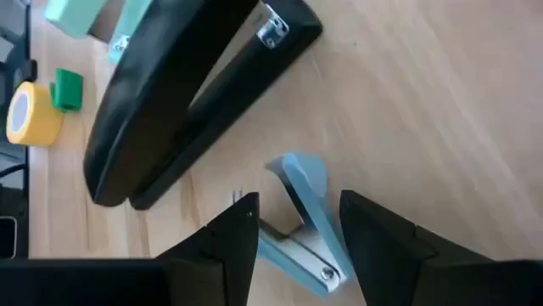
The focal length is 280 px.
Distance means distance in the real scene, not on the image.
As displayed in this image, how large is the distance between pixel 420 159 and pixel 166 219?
0.475 feet

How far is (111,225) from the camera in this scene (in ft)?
0.658

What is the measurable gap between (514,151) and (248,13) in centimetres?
10.5

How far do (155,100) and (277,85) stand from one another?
60 millimetres

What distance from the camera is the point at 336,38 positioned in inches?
5.06

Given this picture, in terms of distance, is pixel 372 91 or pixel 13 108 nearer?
pixel 372 91

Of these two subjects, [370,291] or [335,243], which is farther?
[335,243]

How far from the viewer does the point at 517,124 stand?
3.55 inches

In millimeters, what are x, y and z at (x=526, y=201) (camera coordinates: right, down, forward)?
(81, 15, 86)

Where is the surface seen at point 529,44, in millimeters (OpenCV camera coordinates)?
(86, -37, 91)

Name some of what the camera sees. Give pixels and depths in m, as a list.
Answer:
- pale blue remover (305, 216): 0.103 m
- stapler (187, 98): 0.122 m

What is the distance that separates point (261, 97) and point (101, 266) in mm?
121

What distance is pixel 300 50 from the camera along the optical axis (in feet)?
0.437

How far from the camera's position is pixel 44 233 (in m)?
0.255

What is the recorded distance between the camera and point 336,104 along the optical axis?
0.124 m

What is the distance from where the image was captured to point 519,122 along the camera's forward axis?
9.0cm

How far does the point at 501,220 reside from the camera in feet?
0.291
